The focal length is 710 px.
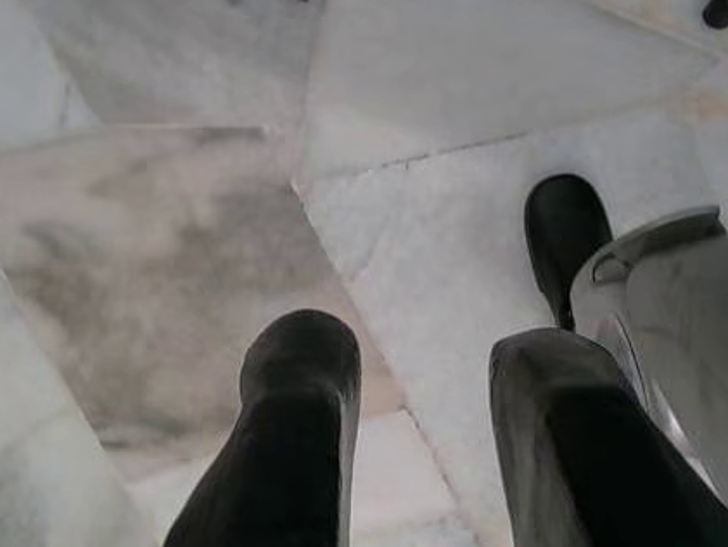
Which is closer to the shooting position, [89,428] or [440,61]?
[440,61]

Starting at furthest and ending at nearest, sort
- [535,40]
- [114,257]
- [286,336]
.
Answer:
[114,257], [535,40], [286,336]

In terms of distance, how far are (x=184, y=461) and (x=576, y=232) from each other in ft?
1.414

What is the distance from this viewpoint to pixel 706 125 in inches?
22.88

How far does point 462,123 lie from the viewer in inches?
24.01

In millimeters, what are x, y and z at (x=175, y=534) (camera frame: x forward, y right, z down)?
(66, -18, 25)

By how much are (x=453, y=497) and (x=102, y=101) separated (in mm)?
488

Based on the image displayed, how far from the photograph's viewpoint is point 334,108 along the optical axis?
62.5cm

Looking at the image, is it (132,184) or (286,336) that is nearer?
(286,336)

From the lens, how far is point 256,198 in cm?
64.7

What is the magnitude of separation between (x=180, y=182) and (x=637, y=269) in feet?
1.587

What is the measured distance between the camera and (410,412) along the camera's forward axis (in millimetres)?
647

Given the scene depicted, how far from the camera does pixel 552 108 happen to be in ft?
1.960

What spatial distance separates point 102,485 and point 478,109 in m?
0.522

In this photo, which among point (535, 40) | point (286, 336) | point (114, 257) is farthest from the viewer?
point (114, 257)

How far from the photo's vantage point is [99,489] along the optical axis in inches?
28.28

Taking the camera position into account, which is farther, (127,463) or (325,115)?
(127,463)

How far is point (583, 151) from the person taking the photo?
598mm

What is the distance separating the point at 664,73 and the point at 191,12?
0.404m

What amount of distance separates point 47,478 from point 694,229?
696 millimetres

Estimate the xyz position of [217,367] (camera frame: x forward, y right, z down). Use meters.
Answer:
(0.675, -0.141, 0.091)

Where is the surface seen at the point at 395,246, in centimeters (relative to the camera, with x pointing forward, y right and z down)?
(63.2, 2.7, -2.3)

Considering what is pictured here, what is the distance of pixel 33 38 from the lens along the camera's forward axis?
2.178ft
